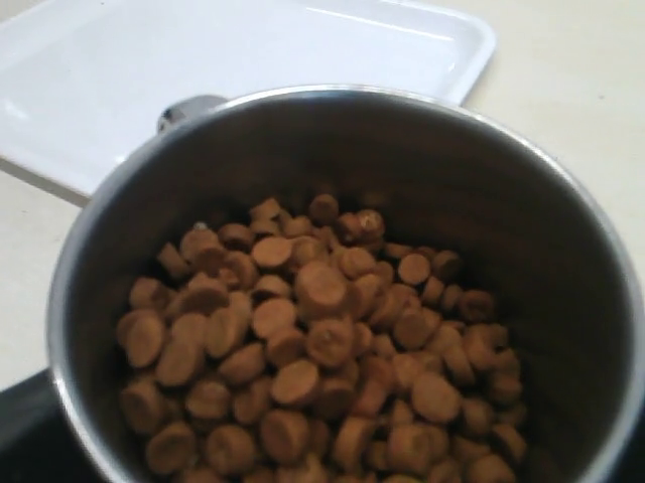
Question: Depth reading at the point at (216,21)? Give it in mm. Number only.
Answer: 293

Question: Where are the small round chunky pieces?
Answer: They are piled up inside the pot.

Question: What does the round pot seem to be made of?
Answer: The pot seems to be made of shiny metal, probably stainless steel.

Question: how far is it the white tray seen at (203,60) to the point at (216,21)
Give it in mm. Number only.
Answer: 43

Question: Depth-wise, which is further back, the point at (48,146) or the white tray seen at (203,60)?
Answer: white tray seen at (203,60)

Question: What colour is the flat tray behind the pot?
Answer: White

